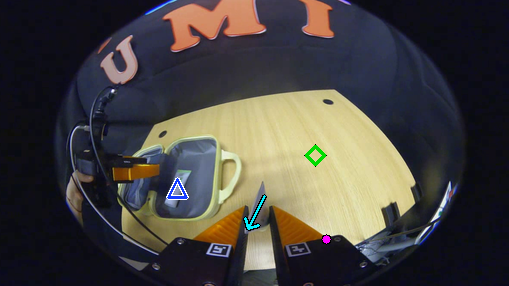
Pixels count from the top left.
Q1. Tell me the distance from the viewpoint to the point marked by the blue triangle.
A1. About 33 cm

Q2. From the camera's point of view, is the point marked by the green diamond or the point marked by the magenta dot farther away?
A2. The point marked by the green diamond

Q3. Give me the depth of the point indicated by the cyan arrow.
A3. About 9 cm

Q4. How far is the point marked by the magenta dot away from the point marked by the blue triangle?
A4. About 40 cm

